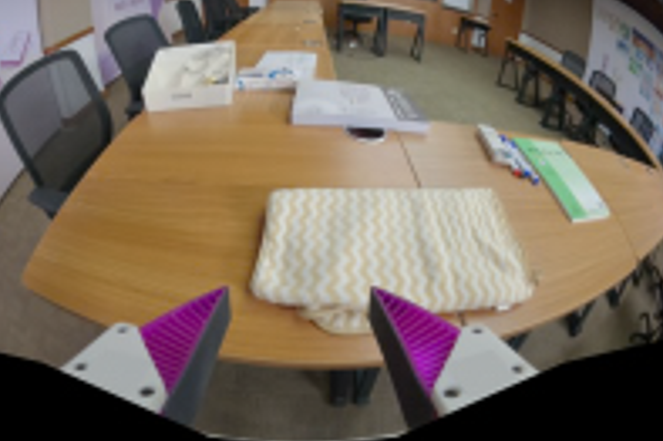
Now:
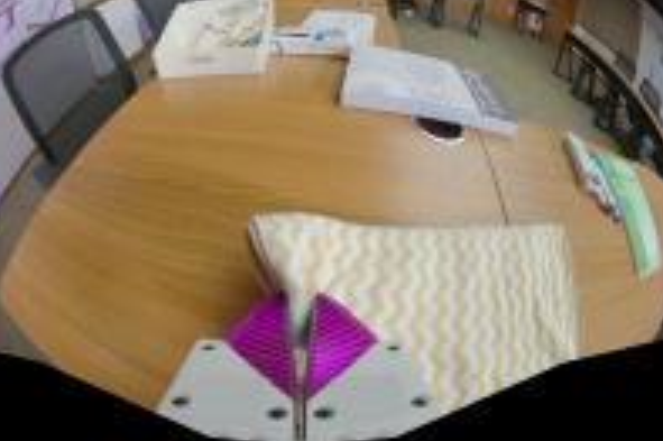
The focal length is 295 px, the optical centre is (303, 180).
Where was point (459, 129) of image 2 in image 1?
[381, 132]
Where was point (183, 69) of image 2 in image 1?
[167, 103]
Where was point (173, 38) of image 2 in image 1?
[156, 79]
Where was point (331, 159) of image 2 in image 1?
[288, 159]
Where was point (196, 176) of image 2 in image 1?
[194, 176]
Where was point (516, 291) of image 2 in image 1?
[426, 221]
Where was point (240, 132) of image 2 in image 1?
[221, 146]
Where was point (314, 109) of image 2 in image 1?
[273, 128]
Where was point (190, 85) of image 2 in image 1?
[174, 116]
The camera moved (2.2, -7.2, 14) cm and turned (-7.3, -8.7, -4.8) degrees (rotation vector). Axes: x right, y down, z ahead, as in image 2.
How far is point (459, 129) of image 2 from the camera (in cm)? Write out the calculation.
Same point in image 1: (381, 132)
Lens distortion: too large to triangulate
Estimated depth ≈ 37.9 cm
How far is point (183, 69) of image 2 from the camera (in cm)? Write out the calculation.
Same point in image 1: (167, 103)
Lens distortion: too large to triangulate
Estimated depth ≈ 50.3 cm
